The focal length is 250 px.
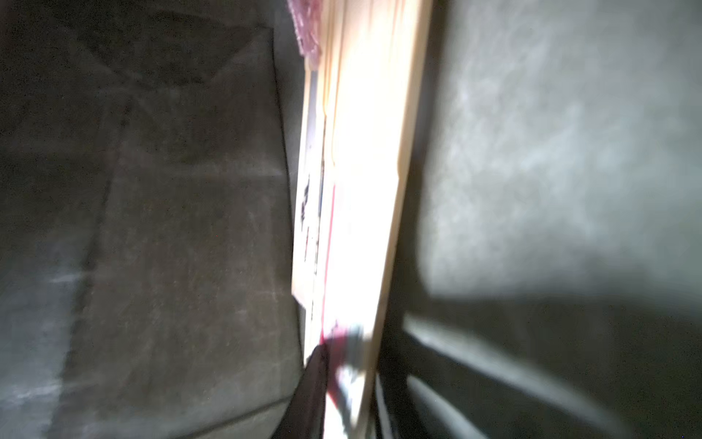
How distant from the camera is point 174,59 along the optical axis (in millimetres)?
172

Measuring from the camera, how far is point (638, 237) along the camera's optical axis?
3.4 cm

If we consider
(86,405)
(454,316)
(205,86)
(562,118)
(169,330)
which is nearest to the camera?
(562,118)

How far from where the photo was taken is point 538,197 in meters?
0.04

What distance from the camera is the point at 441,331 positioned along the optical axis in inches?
2.69

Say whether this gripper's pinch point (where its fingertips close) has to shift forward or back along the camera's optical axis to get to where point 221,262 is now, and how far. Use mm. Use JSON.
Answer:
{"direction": "forward", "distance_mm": 37}

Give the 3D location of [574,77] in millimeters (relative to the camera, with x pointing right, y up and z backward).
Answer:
(35, 20, -38)

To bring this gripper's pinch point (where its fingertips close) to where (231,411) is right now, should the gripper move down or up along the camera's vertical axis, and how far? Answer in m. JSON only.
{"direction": "down", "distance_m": 0.032}

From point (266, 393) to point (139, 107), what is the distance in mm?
165

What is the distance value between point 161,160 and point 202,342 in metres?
0.10

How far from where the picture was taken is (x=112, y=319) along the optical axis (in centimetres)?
10.0

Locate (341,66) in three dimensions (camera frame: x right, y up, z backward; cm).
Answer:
(-0.3, 5.3, -9.3)

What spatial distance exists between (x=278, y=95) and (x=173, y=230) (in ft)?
0.41

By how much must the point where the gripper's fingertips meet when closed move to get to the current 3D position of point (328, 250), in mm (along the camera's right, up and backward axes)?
(-9, 38, -7)

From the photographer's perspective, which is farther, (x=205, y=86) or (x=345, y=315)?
(x=205, y=86)

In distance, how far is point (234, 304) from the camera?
5.03 inches

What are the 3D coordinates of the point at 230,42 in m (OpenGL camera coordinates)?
(-0.097, 0.135, -0.203)

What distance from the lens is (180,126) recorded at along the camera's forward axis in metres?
0.15

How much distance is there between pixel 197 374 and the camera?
0.11m

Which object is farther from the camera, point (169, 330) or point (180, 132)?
point (180, 132)

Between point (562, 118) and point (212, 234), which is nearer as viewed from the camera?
point (562, 118)

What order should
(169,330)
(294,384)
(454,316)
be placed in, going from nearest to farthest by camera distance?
(454,316)
(169,330)
(294,384)

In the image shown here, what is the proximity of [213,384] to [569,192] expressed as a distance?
14.1 cm

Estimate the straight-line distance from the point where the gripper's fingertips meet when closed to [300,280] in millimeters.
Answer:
48

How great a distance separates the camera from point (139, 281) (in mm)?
110

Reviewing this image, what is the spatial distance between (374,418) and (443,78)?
97 millimetres

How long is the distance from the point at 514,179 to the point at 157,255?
144 mm
